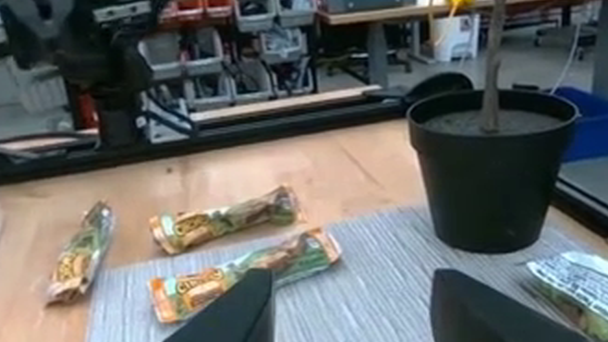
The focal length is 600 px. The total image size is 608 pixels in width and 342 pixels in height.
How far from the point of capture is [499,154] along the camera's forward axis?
1.307 ft

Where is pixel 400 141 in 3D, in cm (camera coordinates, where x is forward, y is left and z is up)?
(69.3, -11.0, 3.4)

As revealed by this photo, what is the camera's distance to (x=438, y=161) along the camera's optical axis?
0.424m

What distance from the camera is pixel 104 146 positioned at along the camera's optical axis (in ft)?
2.305

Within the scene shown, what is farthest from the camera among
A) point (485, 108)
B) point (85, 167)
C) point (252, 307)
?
point (85, 167)

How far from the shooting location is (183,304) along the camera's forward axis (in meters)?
0.400

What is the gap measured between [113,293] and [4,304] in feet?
0.272

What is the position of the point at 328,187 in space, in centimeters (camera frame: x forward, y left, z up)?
(58.7, -2.3, -1.7)

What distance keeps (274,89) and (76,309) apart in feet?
6.225

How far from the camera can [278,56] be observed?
2250 millimetres

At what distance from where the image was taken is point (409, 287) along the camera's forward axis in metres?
0.414

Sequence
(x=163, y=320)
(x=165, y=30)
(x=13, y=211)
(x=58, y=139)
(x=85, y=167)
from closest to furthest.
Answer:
1. (x=163, y=320)
2. (x=13, y=211)
3. (x=85, y=167)
4. (x=58, y=139)
5. (x=165, y=30)

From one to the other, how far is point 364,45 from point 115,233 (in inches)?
90.93

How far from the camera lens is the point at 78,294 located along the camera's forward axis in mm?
431

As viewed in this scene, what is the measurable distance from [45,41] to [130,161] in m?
0.253

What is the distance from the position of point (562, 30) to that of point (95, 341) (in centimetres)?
397.7

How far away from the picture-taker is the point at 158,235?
1.606 ft

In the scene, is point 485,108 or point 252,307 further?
point 485,108

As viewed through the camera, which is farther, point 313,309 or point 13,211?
point 13,211

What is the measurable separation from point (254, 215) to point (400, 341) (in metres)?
0.193

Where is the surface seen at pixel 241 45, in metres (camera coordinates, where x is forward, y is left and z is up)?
(2.282, 0.239, 0.475)

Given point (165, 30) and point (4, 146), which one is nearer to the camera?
point (4, 146)

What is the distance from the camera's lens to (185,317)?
39.5 cm
